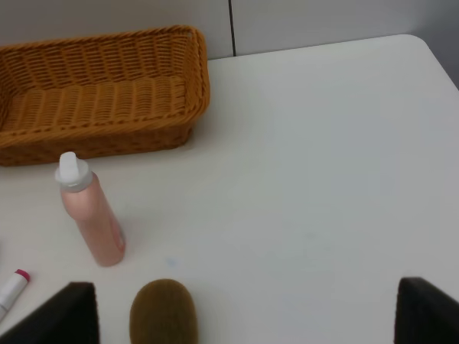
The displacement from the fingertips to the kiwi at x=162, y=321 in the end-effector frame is 5.9 cm left, 16.4 cm down and 19.9 cm forward.
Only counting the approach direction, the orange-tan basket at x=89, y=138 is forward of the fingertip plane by 37.7 cm.
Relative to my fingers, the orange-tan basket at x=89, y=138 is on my left.
